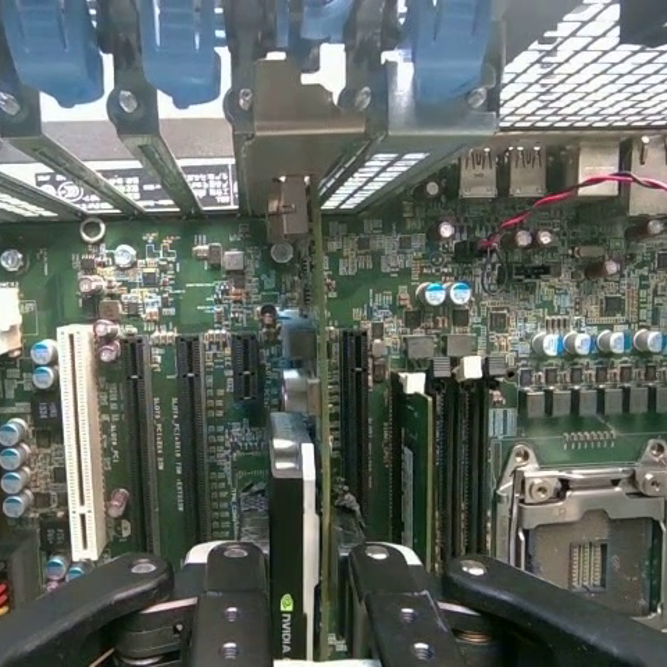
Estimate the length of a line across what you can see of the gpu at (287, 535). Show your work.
Physical size ~ 1.2 cm
Edge pixels: (270, 535), (318, 535)
Apparent size = 318 - 270 = 48 px
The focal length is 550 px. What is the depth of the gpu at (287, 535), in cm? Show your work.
Depth = focal length * physical size / apparent size = 550 * 1.2 / 48 = 13.8 cm
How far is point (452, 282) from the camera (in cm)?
20.5
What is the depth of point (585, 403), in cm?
21.0
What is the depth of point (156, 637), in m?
0.09
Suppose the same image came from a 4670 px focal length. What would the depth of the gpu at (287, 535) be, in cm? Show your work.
Depth = focal length * physical size / apparent size = 4670 * 1.2 / 48 = 116.8 cm
